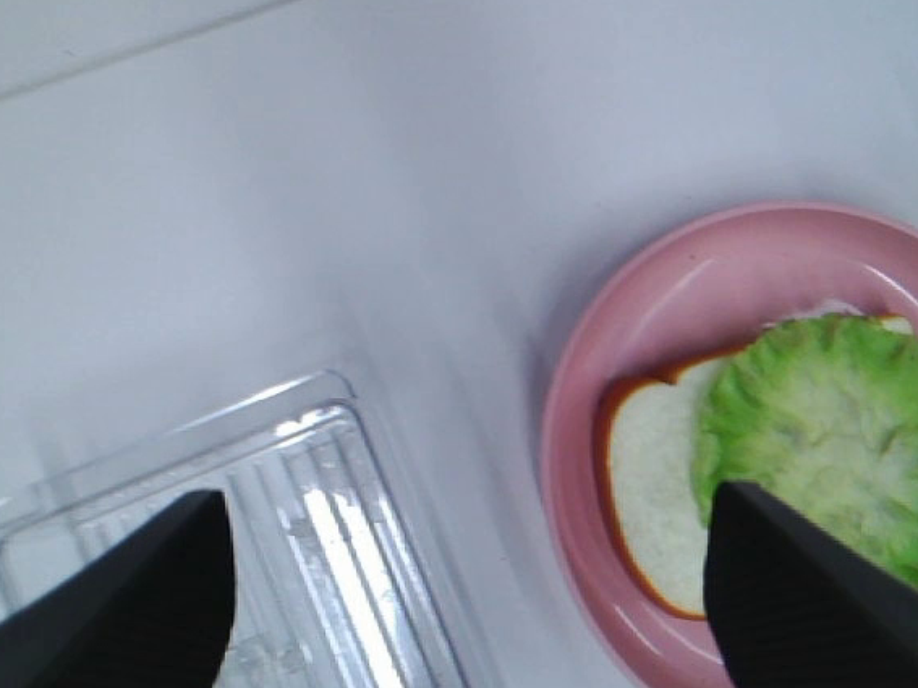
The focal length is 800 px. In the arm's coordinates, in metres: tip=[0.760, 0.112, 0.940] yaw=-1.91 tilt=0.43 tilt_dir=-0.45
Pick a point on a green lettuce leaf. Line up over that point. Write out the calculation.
Green lettuce leaf: at (836, 411)
Spot straight below the gripper: (430, 443)
Offset right in the picture: about 0.154 m
Offset up in the picture: about 0.016 m
Picture right, in the arm's axes = (cos(yaw), sin(yaw)) = (cos(-1.91), sin(-1.91)) = (-0.333, -0.943)
Picture up, in the arm's axes = (-sin(yaw), cos(yaw)) = (0.943, -0.333)
Move = offset right * picture right + offset up * picture up = 0.154 * (-0.333, -0.943) + 0.016 * (0.943, -0.333) = (-0.036, -0.151) m
Target = tip + move = (0.760, 0.112) + (-0.036, -0.151) = (0.724, -0.039) m
Length of the move = sqrt((-0.036)^2 + (-0.151)^2) = 0.155 m
Lined up to begin with (within 0.02 m)? 0.155 >= 0.02, so no
